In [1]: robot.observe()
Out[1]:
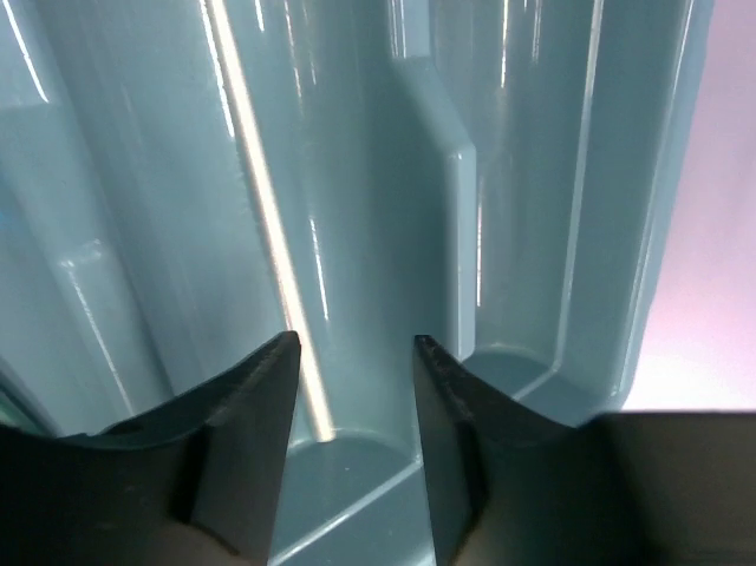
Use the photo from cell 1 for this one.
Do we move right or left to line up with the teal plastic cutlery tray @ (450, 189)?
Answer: right
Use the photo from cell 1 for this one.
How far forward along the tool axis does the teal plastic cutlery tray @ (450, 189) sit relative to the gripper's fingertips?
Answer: 0.052 m
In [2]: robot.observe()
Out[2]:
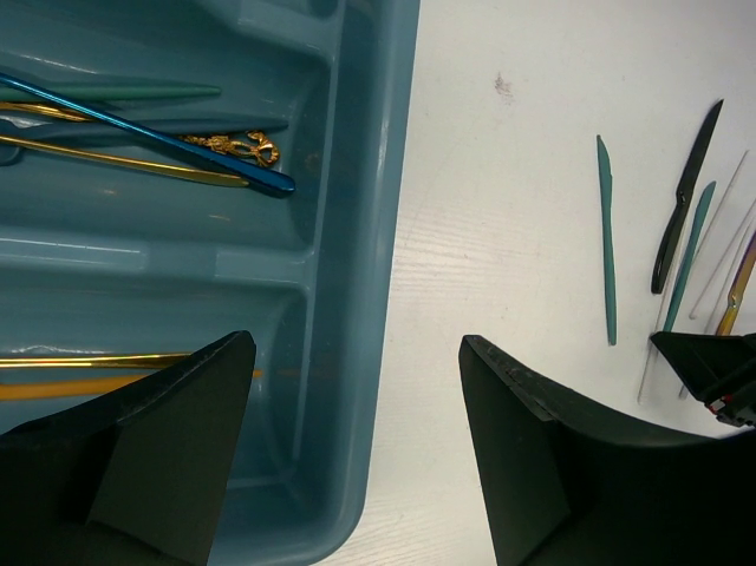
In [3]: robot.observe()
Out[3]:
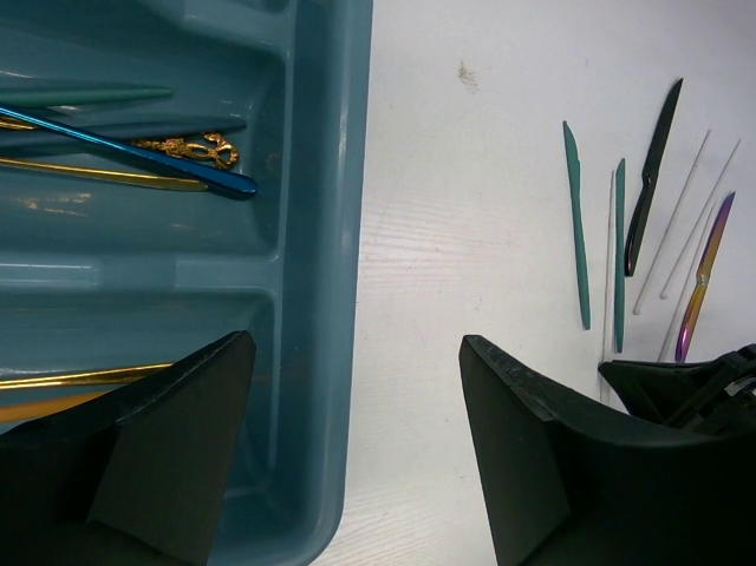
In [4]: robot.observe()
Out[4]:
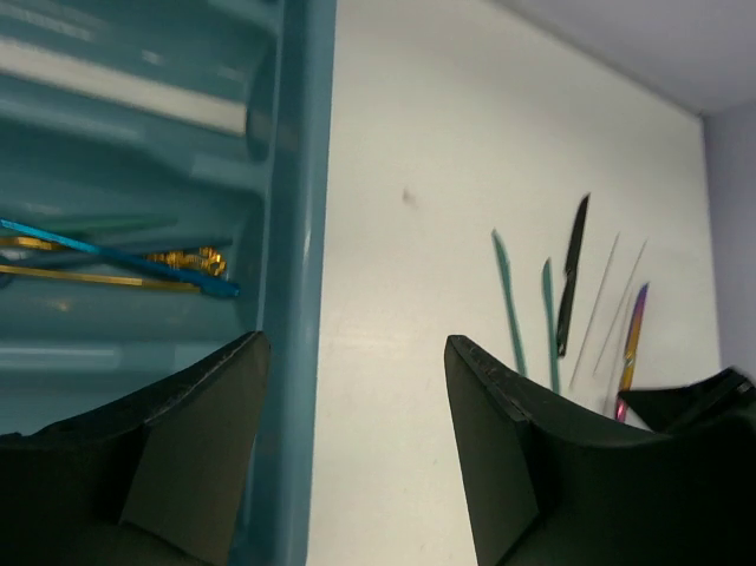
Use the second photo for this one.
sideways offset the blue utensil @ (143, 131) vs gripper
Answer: 0.110 m left
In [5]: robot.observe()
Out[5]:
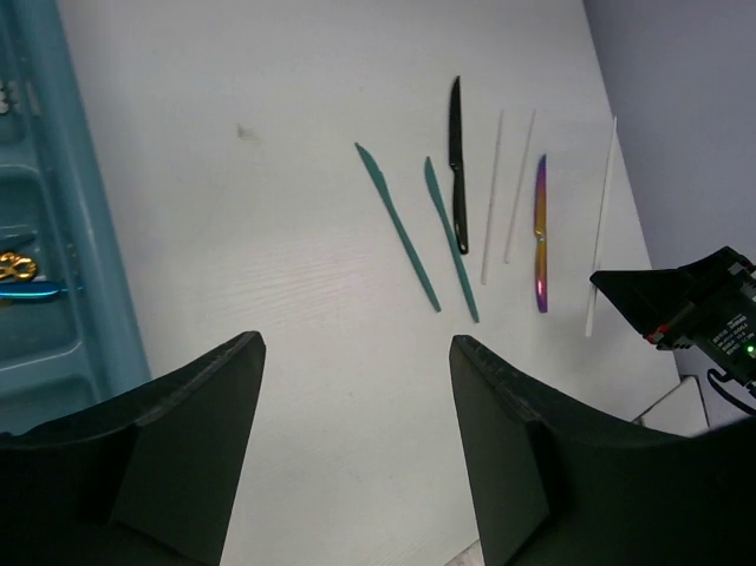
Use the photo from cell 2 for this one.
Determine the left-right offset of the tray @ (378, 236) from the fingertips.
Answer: 0.007 m right
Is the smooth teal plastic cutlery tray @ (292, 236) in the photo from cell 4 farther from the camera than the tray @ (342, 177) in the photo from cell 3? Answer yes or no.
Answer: yes
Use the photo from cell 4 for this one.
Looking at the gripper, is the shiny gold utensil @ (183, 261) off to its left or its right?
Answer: left
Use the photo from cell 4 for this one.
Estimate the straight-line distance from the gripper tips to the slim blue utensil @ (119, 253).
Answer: 0.212 m
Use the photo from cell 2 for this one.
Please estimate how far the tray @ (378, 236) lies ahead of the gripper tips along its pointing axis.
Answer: 0.072 m
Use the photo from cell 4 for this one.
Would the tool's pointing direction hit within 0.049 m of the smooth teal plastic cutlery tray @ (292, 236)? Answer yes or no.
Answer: no
